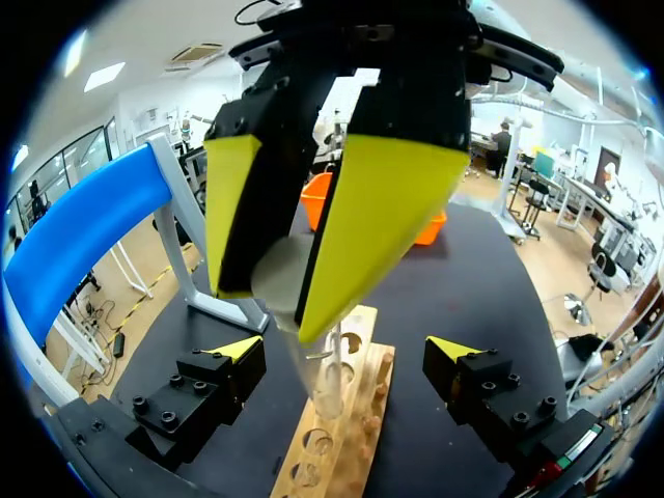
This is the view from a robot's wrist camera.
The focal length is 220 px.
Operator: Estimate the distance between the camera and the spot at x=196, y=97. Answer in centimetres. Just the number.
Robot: 167.3
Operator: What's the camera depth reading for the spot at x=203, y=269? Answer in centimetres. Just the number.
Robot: 38.5
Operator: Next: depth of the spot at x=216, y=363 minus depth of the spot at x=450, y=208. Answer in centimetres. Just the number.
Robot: -51.2
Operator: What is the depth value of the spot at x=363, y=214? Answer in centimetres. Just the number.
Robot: 6.2
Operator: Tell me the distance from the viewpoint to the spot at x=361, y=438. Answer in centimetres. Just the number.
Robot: 16.6
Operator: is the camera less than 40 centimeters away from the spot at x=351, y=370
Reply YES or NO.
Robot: YES
